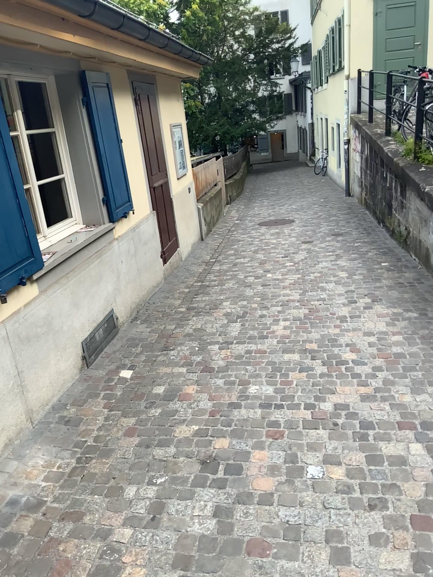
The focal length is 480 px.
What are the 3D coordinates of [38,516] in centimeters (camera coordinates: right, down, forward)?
(-81, 107, 219)

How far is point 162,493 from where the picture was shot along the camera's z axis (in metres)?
2.26

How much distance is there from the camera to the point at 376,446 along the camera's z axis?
242 centimetres

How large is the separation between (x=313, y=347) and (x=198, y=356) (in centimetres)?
89

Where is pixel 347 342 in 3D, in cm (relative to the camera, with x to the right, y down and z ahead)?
(101, 46, 367)

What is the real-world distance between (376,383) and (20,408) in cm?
215

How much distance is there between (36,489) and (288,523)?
4.10ft

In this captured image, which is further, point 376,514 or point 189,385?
point 189,385

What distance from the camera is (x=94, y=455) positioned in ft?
8.54

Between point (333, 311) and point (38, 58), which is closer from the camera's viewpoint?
point (38, 58)

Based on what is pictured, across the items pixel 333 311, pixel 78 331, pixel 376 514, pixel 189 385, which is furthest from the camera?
pixel 333 311

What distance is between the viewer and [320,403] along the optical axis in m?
2.88

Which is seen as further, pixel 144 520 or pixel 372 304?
pixel 372 304

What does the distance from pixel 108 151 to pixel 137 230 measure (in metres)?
0.90

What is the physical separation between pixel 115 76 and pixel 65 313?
8.39ft

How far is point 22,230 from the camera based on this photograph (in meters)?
2.86

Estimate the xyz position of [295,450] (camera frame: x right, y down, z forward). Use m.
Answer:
(0.41, 0.87, 2.46)

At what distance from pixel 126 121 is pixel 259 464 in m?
3.77

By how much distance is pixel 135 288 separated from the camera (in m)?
4.82

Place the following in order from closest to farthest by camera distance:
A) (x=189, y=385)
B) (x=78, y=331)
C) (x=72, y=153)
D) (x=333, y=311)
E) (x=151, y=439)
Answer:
(x=151, y=439)
(x=189, y=385)
(x=78, y=331)
(x=72, y=153)
(x=333, y=311)

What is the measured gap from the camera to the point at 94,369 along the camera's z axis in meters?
3.63

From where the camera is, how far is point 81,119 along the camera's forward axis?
3949 millimetres

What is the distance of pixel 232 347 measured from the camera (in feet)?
12.5
